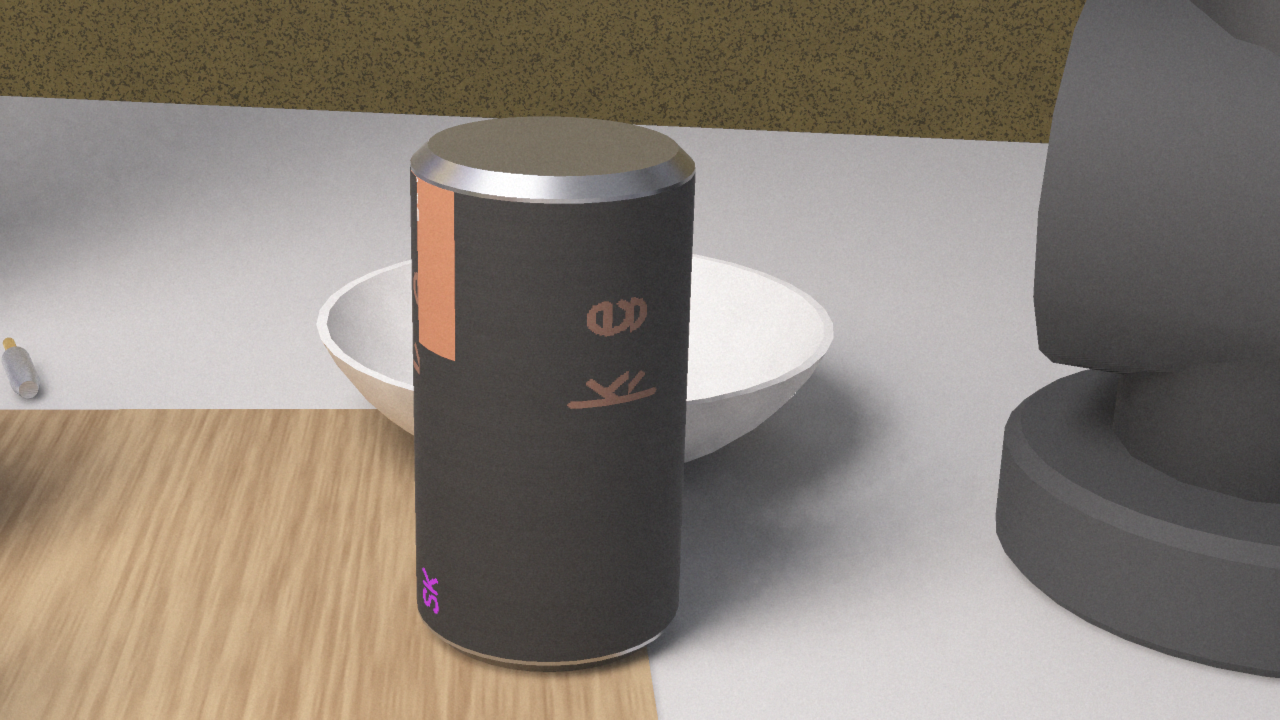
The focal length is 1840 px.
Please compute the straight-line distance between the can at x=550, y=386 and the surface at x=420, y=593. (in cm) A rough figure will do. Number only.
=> 7
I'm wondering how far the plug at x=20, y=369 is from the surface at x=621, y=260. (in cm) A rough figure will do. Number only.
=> 28
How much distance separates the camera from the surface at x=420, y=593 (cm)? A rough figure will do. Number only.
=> 45
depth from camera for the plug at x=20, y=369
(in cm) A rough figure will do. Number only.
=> 60
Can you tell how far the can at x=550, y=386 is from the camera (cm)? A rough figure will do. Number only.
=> 41
